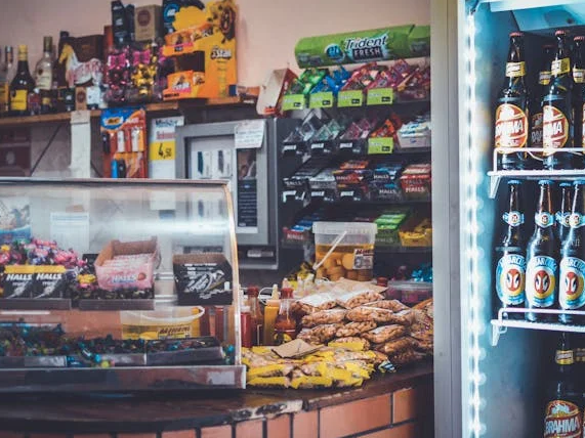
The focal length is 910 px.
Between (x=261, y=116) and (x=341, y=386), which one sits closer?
(x=341, y=386)

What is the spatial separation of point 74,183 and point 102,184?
0.26 ft

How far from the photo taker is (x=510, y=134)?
8.95ft

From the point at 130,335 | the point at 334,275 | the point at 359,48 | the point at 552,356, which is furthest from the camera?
the point at 359,48

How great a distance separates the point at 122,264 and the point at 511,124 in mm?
1213

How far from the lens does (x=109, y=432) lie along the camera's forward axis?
89.0 inches

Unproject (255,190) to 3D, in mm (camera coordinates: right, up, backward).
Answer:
(-199, 152, -4914)

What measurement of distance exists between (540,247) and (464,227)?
1.13ft

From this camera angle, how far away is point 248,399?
2.47m

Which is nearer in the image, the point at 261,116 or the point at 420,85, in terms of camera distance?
the point at 420,85

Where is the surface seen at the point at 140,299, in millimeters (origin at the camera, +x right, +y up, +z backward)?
(-414, -220, -2476)

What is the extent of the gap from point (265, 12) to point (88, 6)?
146 cm

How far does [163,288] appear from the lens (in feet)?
8.27

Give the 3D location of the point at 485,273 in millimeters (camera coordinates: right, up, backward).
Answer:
(577, -164, -2753)

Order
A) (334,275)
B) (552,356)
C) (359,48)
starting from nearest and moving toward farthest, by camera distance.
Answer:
(552,356)
(334,275)
(359,48)

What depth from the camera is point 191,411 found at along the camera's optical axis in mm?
2346

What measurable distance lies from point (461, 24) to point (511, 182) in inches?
20.6

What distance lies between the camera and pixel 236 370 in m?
2.51

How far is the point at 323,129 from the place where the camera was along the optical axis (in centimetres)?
469

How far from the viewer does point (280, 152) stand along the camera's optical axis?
15.9 ft

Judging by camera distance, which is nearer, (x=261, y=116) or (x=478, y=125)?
(x=478, y=125)

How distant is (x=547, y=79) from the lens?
110 inches

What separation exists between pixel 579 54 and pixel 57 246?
1.67 m
